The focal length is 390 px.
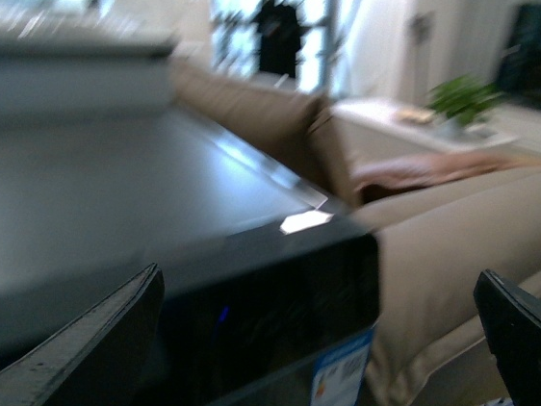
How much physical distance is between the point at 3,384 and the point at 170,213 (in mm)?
285

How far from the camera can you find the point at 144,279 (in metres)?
0.090

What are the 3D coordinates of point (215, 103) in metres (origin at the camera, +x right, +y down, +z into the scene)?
(-0.122, -0.220, 0.857)

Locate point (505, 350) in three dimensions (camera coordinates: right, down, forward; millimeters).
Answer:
(53, 33, 84)

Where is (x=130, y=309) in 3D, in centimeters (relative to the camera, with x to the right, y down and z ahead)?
(-2.9, 2.2, 8.1)

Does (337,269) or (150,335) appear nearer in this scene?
(150,335)

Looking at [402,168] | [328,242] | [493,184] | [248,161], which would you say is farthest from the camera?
[402,168]

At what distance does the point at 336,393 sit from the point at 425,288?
0.687 feet

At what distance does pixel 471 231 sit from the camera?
0.611 m

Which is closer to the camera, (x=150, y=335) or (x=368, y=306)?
(x=150, y=335)

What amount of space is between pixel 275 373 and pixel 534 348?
0.236 metres

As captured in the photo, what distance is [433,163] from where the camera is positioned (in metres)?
0.994

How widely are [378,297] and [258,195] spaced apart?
14.5 centimetres

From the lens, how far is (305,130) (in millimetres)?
692

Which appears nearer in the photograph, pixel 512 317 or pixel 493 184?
pixel 512 317

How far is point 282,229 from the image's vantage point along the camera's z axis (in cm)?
30.2

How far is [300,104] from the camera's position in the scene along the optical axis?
2.269ft

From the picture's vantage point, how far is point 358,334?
12.83 inches

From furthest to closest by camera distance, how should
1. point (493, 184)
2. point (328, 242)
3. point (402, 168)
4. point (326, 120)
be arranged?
point (402, 168), point (493, 184), point (326, 120), point (328, 242)

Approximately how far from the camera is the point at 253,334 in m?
0.261

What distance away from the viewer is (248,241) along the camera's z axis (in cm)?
28.5

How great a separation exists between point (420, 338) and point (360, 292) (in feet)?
0.663
